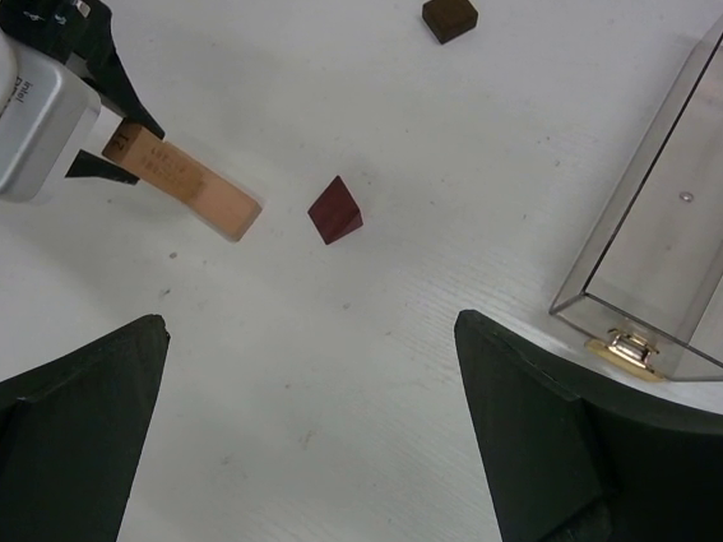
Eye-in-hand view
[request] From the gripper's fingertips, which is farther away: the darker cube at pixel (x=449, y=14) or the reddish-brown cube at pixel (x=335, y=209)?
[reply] The darker cube
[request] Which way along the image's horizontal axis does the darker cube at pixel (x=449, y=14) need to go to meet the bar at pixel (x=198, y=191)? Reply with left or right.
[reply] Left
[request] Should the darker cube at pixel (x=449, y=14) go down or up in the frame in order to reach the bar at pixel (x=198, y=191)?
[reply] Down
